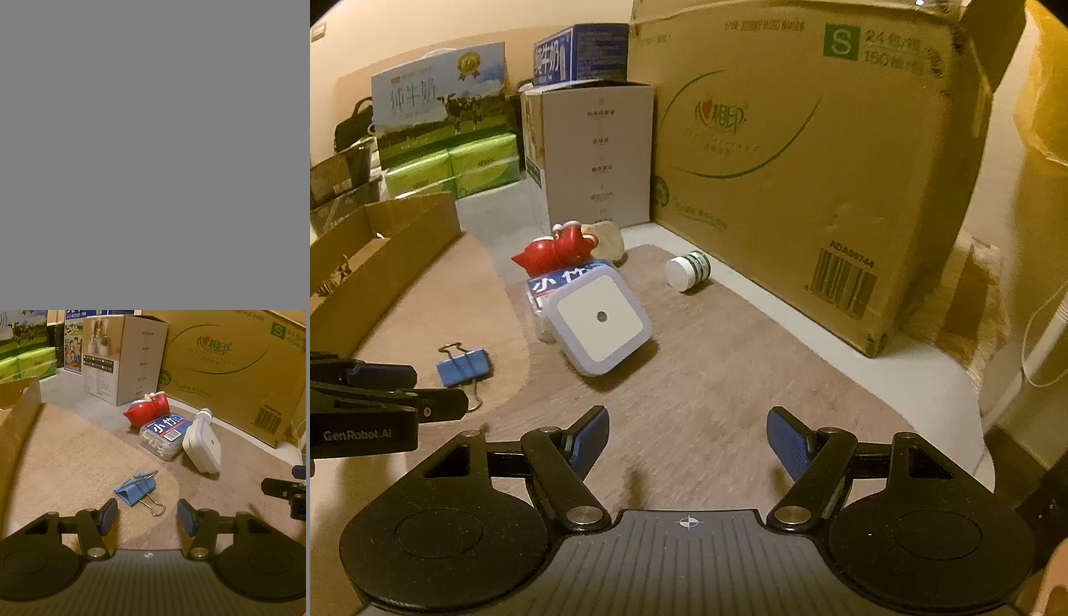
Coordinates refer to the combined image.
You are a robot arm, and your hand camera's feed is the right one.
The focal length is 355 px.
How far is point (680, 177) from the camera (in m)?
0.37
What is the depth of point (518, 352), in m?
0.25
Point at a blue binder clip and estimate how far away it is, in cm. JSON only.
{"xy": [465, 365], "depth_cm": 21.9}
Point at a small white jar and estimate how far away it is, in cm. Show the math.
Location: (688, 271)
Endpoints: (668, 281), (709, 260)
Span in the image = sqrt((709 - 668)^2 + (281 - 260)^2) = 46 px
Actual span: about 4.2 cm
Depth = focal length * actual span / span in the image = 355 * 4.2 / 46 = 32.4 cm
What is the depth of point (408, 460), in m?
0.17
